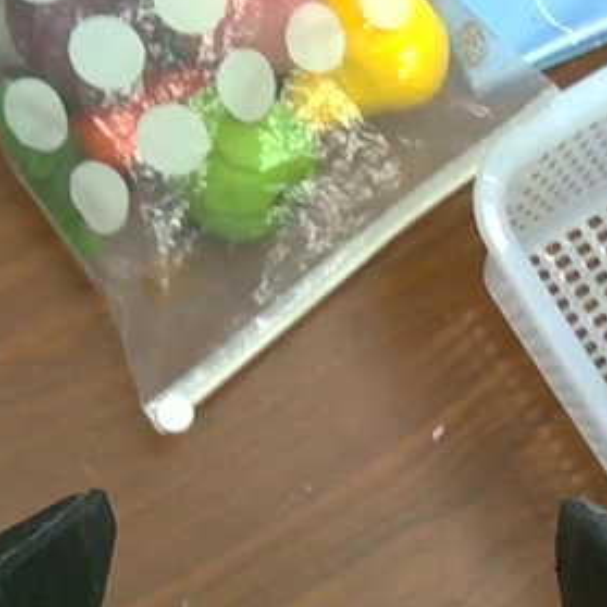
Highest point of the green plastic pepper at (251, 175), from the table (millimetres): 81
